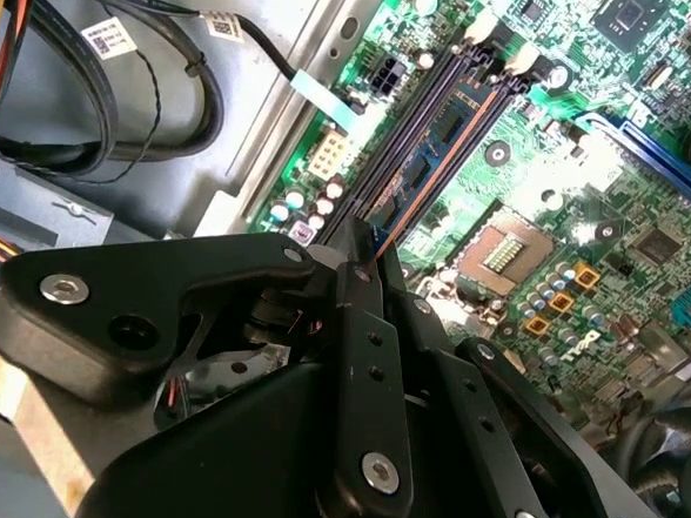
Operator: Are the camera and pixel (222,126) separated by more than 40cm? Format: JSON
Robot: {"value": false}
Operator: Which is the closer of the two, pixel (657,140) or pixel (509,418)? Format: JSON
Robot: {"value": "pixel (509,418)"}
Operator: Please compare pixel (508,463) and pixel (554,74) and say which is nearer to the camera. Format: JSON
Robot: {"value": "pixel (508,463)"}
